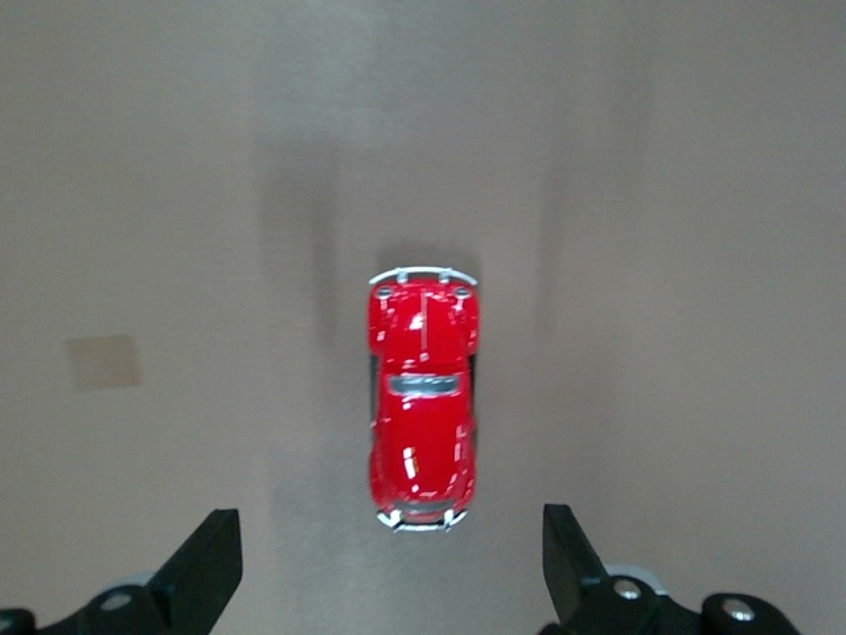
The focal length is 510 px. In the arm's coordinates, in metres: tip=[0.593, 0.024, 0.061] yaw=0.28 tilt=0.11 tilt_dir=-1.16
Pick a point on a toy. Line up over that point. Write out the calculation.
Toy: pixel (421, 401)
Where the gripper would land: (399, 466)
Offset right in the image: about 0.009 m
Offset up in the image: about 0.025 m
Image right, in the arm's axes = (cos(yaw), sin(yaw)) = (cos(0.28), sin(0.28)) = (0.961, 0.276)
Image up, in the arm's axes = (-sin(yaw), cos(yaw)) = (-0.276, 0.961)
Move = offset right * image right + offset up * image up = 0.009 * (0.961, 0.276) + 0.025 * (-0.276, 0.961) = (0.002, 0.027) m
Goal = tip + move = (0.593, 0.024) + (0.002, 0.027) = (0.595, 0.051) m
Distance to move = sqrt(0.002^2 + 0.027^2) = 0.027 m
Already lined up (within 0.02 m)? 0.027 >= 0.02, so no
